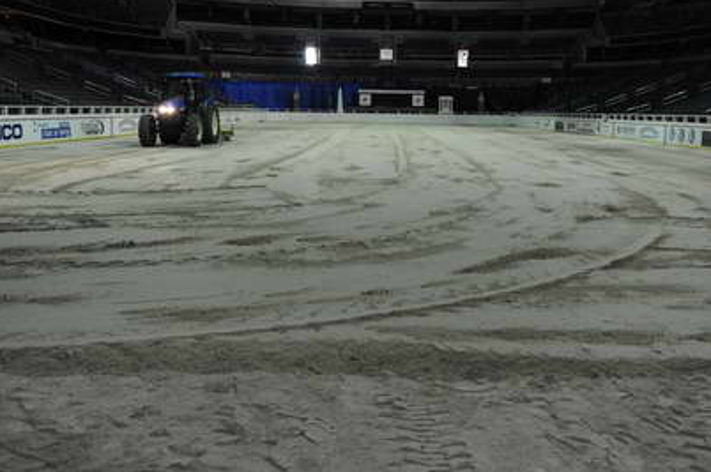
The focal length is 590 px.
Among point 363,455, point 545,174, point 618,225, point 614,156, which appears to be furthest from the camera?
point 614,156

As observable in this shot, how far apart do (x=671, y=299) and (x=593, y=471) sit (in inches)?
99.3

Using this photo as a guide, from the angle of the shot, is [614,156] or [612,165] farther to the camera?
[614,156]

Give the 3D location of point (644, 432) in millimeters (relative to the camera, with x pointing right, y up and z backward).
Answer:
(1274, -863, -2532)

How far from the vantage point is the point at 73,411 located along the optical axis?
291cm

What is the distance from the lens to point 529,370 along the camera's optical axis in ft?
10.4

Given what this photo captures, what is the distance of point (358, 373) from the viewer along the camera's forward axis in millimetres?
3213

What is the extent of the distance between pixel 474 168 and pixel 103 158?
937cm

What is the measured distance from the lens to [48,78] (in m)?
36.4

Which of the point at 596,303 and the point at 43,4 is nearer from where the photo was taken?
the point at 596,303

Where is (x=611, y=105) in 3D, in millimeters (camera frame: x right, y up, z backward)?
(20574, 10487, -44646)

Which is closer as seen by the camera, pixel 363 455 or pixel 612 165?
pixel 363 455

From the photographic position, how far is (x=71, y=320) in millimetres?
4133

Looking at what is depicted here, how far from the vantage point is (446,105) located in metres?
55.1

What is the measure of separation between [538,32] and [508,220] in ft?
175

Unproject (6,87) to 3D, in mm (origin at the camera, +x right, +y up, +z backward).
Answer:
(-16908, 7319, -29913)

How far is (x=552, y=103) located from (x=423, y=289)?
53526 mm

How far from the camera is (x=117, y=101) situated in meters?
41.0

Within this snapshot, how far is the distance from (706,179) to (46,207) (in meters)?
11.8

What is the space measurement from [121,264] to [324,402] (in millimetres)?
3282

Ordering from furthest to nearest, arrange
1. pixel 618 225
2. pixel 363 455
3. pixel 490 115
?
1. pixel 490 115
2. pixel 618 225
3. pixel 363 455

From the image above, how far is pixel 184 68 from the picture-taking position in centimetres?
5458

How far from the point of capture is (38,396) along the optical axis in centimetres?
305
